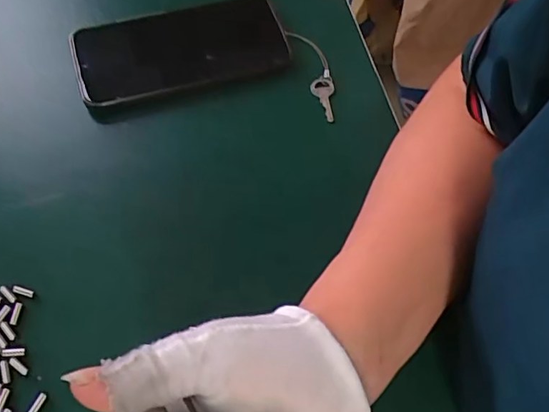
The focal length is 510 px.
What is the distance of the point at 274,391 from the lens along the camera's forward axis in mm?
210

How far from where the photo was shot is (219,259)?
14.39 inches

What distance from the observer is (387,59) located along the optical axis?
4.217 ft

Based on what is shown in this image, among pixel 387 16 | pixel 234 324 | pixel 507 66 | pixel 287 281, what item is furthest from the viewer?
pixel 387 16

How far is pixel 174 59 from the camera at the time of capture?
0.388 meters

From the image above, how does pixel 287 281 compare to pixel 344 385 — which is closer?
pixel 344 385

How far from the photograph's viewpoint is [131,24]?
0.387m

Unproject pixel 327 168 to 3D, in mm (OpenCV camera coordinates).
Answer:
(39, -28, 384)

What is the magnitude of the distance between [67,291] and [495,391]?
0.254m

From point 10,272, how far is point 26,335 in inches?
1.64

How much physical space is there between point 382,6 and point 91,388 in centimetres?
115.6

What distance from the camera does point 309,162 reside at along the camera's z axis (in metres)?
0.387

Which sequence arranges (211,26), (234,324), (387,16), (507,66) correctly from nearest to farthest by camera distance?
1. (234,324)
2. (507,66)
3. (211,26)
4. (387,16)

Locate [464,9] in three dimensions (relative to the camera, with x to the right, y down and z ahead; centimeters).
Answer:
(33.5, -34.6, 90.9)

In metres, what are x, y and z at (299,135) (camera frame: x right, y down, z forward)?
(0.019, -0.054, 0.390)

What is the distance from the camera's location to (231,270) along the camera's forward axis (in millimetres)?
362

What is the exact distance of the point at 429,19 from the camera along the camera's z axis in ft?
3.018

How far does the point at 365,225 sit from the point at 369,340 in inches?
2.84

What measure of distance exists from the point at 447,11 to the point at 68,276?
0.818 metres

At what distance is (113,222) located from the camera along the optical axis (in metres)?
0.350

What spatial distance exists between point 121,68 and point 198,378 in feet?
0.881

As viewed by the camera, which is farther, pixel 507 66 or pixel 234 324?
pixel 507 66

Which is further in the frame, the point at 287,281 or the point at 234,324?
the point at 287,281
